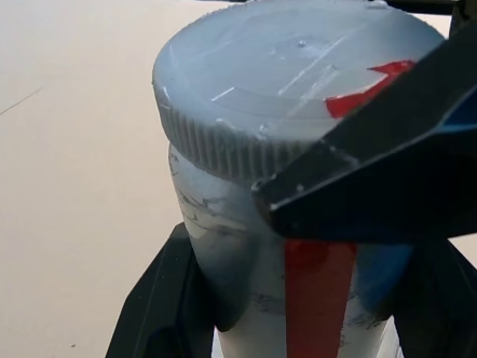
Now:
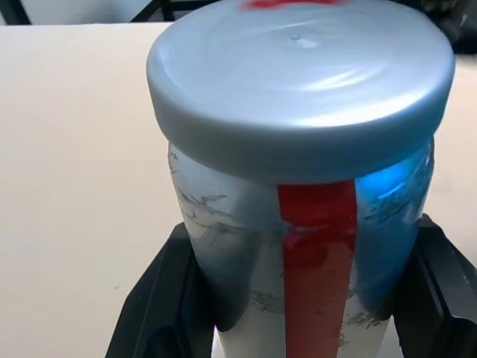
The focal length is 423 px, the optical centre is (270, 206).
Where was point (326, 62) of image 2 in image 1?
moved
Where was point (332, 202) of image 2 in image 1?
moved
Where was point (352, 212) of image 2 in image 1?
moved
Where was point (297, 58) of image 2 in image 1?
moved
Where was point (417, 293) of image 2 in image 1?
on the gripper
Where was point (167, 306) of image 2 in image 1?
on the gripper
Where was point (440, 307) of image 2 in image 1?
on the gripper
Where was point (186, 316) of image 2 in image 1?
on the gripper
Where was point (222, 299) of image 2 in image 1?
on the gripper
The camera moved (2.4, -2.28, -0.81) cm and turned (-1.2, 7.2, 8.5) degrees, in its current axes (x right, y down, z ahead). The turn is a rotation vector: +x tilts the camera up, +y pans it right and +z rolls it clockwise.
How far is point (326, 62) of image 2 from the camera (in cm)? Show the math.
In image 1: it moved, so can't triangulate
Depth by eye ~ 8.0 cm
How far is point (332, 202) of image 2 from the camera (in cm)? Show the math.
In image 1: it moved, so can't triangulate
Depth by eye ~ 7.6 cm
